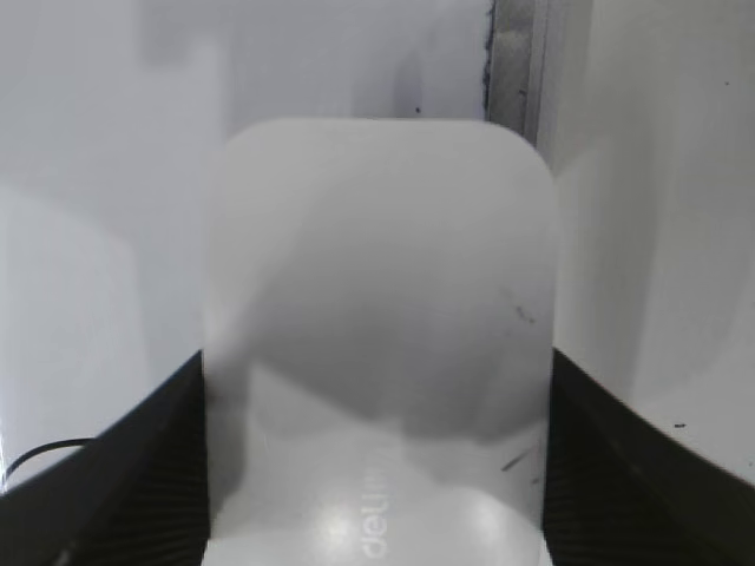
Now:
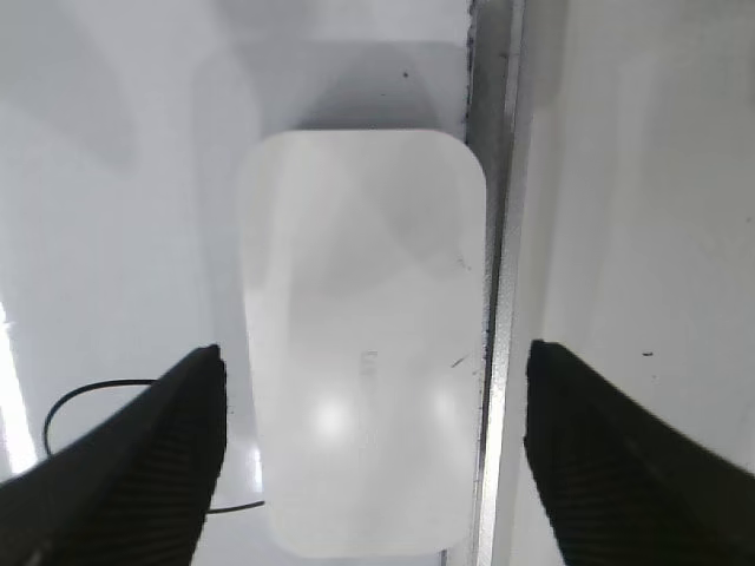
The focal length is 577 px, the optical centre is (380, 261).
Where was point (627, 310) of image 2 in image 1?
[655, 374]
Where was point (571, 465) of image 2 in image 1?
on the gripper
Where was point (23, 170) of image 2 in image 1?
[7, 204]
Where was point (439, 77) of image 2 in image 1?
[452, 116]
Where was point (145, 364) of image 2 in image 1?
hidden
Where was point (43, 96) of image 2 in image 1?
[35, 126]
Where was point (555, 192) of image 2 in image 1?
[574, 241]
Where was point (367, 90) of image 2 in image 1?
hidden
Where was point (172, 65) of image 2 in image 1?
[173, 98]
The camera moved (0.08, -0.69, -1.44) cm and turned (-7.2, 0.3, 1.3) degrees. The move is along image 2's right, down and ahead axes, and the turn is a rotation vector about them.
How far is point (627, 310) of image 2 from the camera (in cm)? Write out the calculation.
Same point in image 1: (655, 374)
Lens distortion: small
Without the rotation = (655, 374) rotated by (7.2, -0.3, -1.3) degrees = (649, 294)
Shift in x = 649 - 627 = 22 px
Pixels from centre = 649 - 380 = 269 px
Depth = (focal length · move right - pixels from centre · move ahead) / shift = (577 · 0.08 - 269 · (-1.44)) / 22 = (46.16 - (-387.36)) / 22 = 433.52 / 22 = 19.7 cm
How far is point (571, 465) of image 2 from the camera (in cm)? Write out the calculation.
Same point in image 1: it moves with the camera, so can't triangulate
Depth ≈ 9.4 cm
